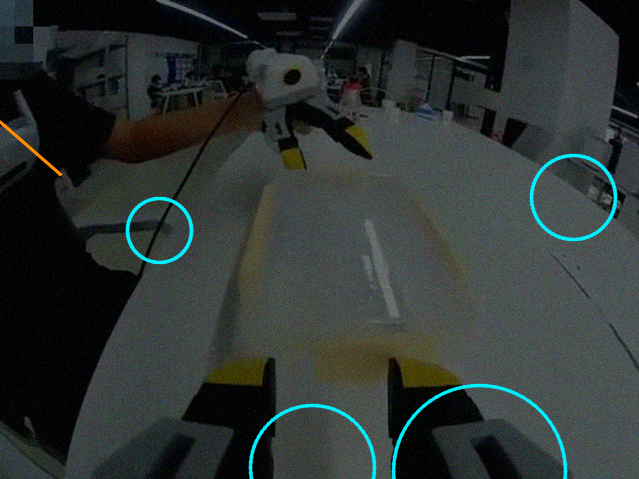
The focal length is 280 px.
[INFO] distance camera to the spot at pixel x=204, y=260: 28.8 cm
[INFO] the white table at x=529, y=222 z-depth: 43.8 cm
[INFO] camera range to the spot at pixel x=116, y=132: 35.7 cm
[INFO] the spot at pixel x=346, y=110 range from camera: 98.6 cm
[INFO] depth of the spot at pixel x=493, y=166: 77.2 cm
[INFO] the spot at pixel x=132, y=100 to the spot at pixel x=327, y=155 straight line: 527.8 cm
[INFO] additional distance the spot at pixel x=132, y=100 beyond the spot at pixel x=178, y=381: 367.0 cm
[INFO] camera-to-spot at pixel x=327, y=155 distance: 64.8 cm
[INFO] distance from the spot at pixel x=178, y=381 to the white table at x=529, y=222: 59.6 cm
